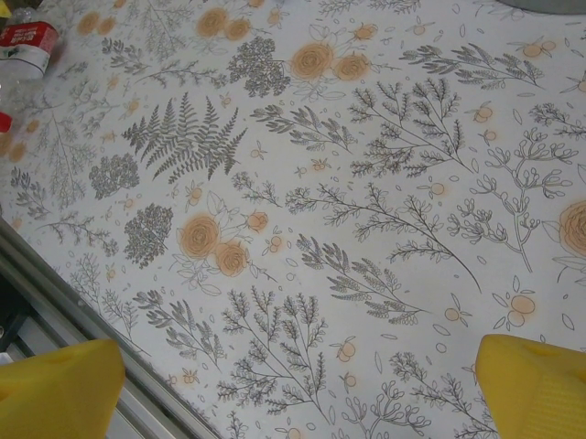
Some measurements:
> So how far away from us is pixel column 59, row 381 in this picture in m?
That's 0.070 m.
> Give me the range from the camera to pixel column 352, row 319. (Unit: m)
The depth is 0.255 m.
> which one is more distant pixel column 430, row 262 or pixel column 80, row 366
pixel column 430, row 262
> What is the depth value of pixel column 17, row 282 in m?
About 0.385 m.
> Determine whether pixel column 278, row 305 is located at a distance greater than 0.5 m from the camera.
no
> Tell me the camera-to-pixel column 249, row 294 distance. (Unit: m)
Around 0.288 m.
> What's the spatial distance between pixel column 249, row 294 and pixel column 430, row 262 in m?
My estimate is 0.141 m.
